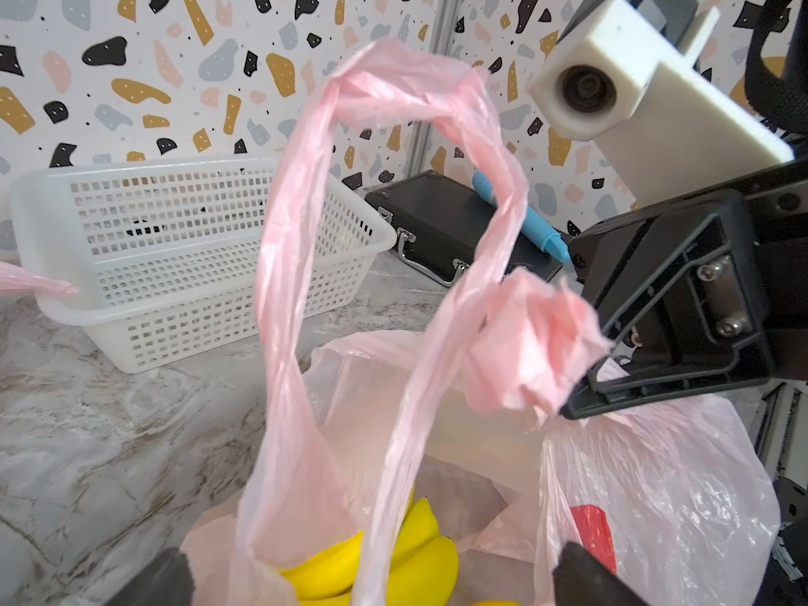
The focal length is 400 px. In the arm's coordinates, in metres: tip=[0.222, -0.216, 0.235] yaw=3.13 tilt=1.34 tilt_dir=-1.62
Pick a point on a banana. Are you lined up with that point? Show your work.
Banana: pixel (420, 583)
Where the gripper would land if it went straight down: below the image
Error right in the image ~ 0.055 m
Error up in the image ~ 0.053 m
Image right, in the arm's axes = (cos(yaw), sin(yaw)) = (cos(3.13), sin(3.13)) = (-1.000, 0.012)
Image up, in the arm's axes = (-sin(yaw), cos(yaw)) = (-0.012, -1.000)
Move = error right * image right + error up * image up = 0.055 * (-1.000, 0.012) + 0.053 * (-0.012, -1.000) = (-0.056, -0.052) m
New position = tip + move = (0.222, -0.216) + (-0.056, -0.052) = (0.166, -0.268) m
Length of the move = sqrt((-0.056)**2 + (-0.052)**2) = 0.076 m
Lined up (within 0.02 m)? 0.076 >= 0.02, so no
